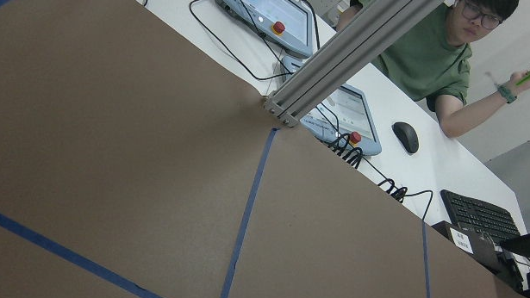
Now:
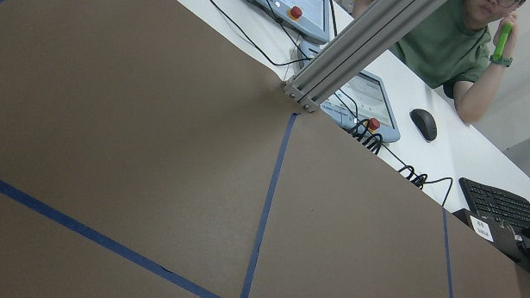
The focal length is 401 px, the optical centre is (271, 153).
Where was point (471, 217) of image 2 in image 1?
[451, 229]
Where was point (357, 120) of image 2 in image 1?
[338, 133]
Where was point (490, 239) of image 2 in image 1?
[470, 250]
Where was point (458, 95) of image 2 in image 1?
[441, 109]
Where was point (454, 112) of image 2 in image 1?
[436, 125]
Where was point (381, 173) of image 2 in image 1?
[360, 187]
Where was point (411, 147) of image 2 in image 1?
[392, 160]
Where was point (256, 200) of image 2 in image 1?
[233, 215]
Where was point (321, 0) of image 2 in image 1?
[304, 15]
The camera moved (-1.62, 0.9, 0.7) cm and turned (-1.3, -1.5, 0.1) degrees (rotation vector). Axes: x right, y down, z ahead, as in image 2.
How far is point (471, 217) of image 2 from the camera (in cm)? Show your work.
In image 1: (451, 229)
Lens distortion: small
With the camera's turn undone = (451, 229) rotated by (1.3, 1.5, -0.1) degrees = (463, 220)
Disparity in x = 463 - 471 = -8 px, too small to triangulate
Depth by eye: about 97.6 cm
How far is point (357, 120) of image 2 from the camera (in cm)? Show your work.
In image 1: (338, 133)
Lens distortion: small
With the camera's turn undone = (338, 133) rotated by (1.3, 1.5, -0.1) degrees = (349, 124)
Disparity in x = 349 - 357 = -8 px, too small to triangulate
Depth by eye: about 91.0 cm
